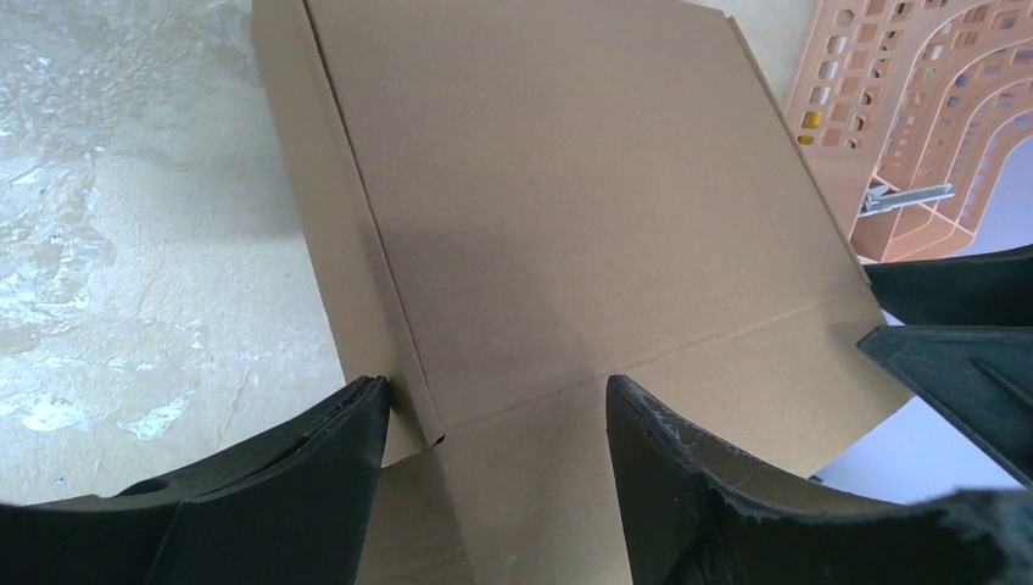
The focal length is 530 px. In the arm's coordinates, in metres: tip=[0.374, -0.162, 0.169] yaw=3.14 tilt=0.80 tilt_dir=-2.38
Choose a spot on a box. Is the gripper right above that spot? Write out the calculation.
Box: pixel (571, 232)
Where the gripper would land: (496, 386)
Error right in the image ~ 0.041 m
Error up in the image ~ 0.036 m
Image right, in the arm's axes = (cos(yaw), sin(yaw)) = (cos(3.14), sin(3.14)) = (-1.000, 0.002)
Image up, in the arm's axes = (-sin(yaw), cos(yaw)) = (-0.002, -1.000)
Move = error right * image right + error up * image up = 0.041 * (-1.000, 0.002) + 0.036 * (-0.002, -1.000) = (-0.041, -0.036) m
New position = tip + move = (0.374, -0.162) + (-0.041, -0.036) = (0.333, -0.198) m
Distance to move = sqrt((-0.041)**2 + (-0.036)**2) = 0.055 m
Lined up (within 0.02 m)? 0.055 >= 0.02, so no
